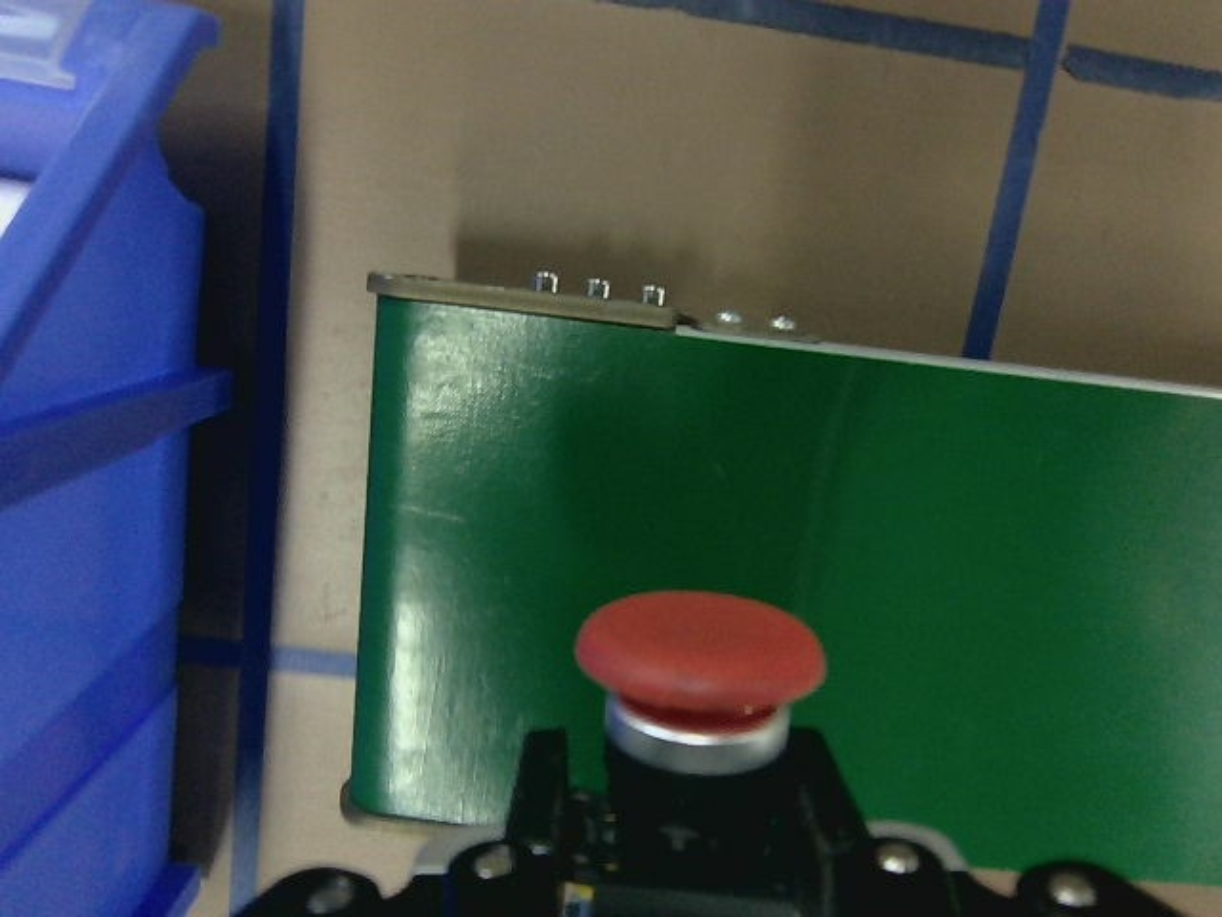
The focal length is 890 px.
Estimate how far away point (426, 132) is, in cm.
28.6
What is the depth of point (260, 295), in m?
0.296
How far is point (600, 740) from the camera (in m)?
0.259
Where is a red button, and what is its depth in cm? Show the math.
Location: (715, 654)
Opposite edges: (577, 639), (826, 666)
Apparent size = √((826 - 577)² + (666 - 639)²) = 250 px
True size ≈ 4.2 cm
Distance = focal length × true size / apparent size = 890 × 4.2 / 250 = 15.0 cm
